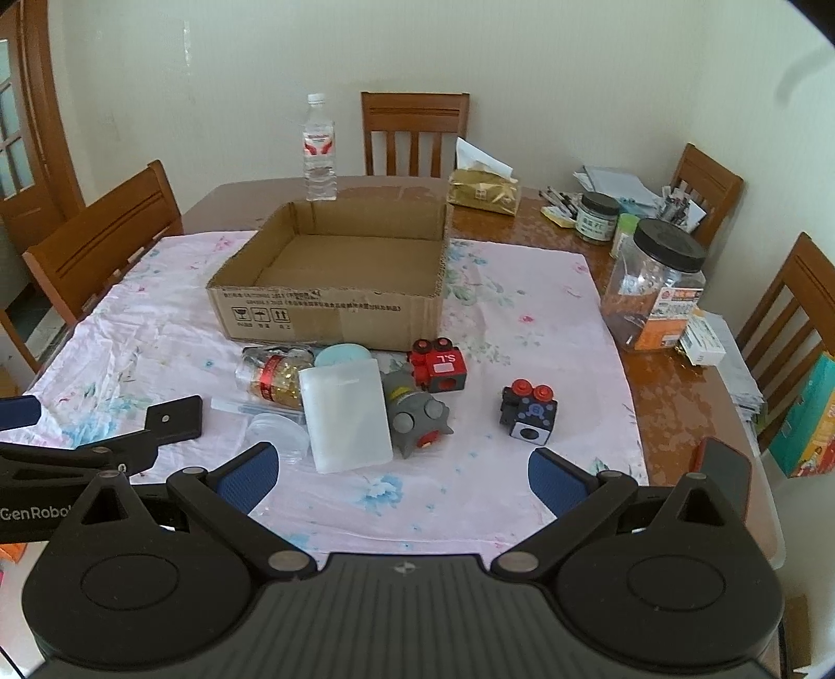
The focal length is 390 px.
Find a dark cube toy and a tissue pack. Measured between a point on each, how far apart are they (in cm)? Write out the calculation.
Dark cube toy: pixel (526, 414), depth ≈ 32.0 cm
Tissue pack: pixel (483, 190), depth ≈ 64.3 cm
Gap in the image plane ≈ 35.2 cm
Depth gap = 64.3 - 32.0 = 32.3 cm
Straight-line distance = √(gap in the image plane² + depth gap²) = √(35.2² + 32.3²) = 47.8 cm
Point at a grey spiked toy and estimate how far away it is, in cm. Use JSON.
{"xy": [417, 418], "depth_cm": 31.3}
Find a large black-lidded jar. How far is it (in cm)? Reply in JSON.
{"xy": [652, 292], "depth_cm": 35.3}
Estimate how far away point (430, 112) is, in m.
1.17
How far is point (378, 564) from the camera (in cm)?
5.6
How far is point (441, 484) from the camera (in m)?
0.30
